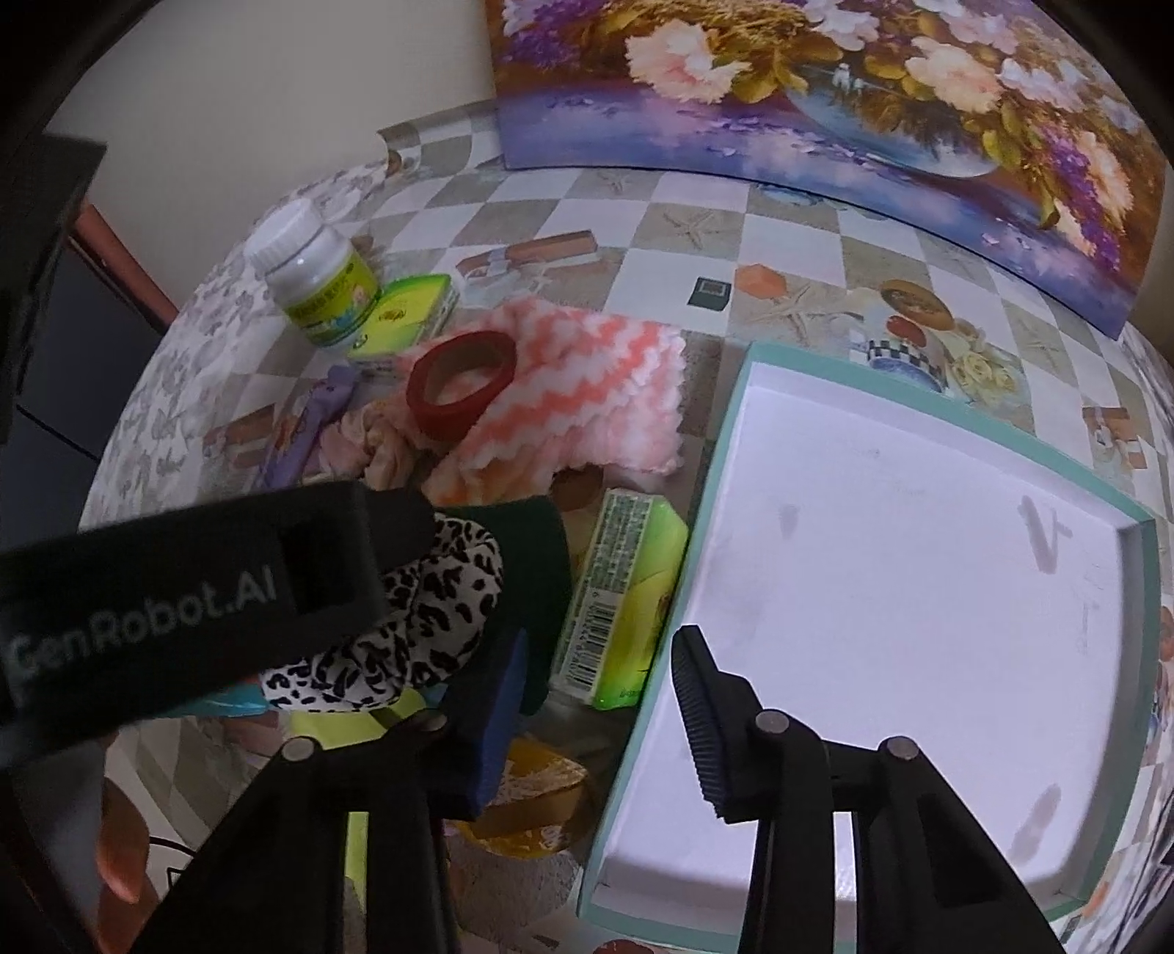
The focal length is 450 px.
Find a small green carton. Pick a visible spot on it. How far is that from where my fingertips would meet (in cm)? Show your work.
Where the fingertips would meet: at (598, 640), depth ≈ 12.9 cm
Small green carton: at (625, 588), depth ≈ 12.8 cm
Forward = object depth − fingertip depth = 12.8 − 12.9 = -0.1 cm
Right of the fingertips ≈ 0.8 cm
Down from the fingertips ≈ -1.6 cm
Total distance = √(forward² + right² + down²) = √((-0.1)² + 0.8² + (-1.6)²) = 1.8 cm
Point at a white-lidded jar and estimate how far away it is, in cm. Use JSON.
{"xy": [315, 276], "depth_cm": 19.2}
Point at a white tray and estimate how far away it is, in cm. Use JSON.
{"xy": [899, 564], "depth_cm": 15.8}
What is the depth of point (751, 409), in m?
0.19
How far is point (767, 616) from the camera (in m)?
0.16
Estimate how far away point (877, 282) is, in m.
0.21
